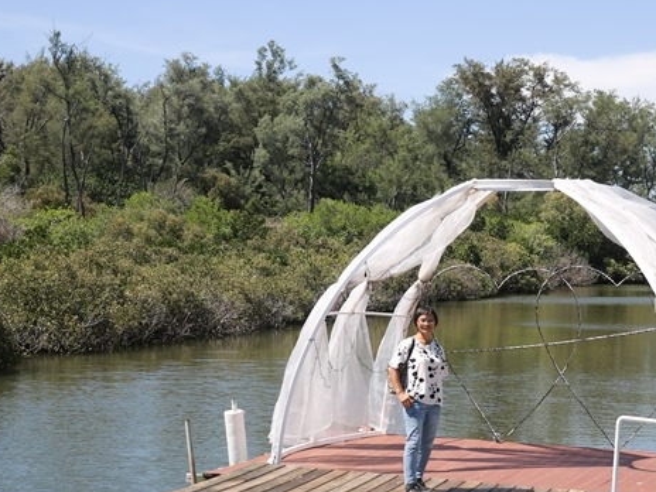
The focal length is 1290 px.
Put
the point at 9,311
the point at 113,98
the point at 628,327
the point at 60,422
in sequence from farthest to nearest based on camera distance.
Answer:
the point at 113,98
the point at 628,327
the point at 9,311
the point at 60,422

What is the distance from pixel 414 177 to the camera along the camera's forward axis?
7929cm

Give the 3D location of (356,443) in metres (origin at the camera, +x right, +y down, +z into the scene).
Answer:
(0.36, 2.43, 15.81)

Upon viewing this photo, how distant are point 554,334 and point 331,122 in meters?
39.1

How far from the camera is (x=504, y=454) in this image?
50.2ft

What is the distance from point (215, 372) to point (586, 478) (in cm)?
1494

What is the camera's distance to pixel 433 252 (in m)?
16.7

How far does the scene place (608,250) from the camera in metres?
69.0

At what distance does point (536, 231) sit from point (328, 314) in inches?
2104

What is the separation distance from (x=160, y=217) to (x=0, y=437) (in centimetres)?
2609

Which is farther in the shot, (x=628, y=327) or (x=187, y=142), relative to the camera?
(x=187, y=142)

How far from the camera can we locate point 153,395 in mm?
24097

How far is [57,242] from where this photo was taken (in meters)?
41.0

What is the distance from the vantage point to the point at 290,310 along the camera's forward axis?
39.6 metres

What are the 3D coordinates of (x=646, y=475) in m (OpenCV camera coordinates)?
(3.50, 2.52, 13.91)

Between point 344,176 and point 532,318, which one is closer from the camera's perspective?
point 532,318

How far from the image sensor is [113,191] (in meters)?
67.0

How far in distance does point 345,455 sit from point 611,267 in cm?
5442

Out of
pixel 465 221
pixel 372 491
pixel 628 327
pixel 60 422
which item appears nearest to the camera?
pixel 372 491

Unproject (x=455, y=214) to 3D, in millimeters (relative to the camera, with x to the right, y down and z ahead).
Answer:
(1632, -407, 16362)

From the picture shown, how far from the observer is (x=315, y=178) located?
242ft

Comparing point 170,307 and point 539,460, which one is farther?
point 170,307

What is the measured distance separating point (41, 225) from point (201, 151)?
1137 inches
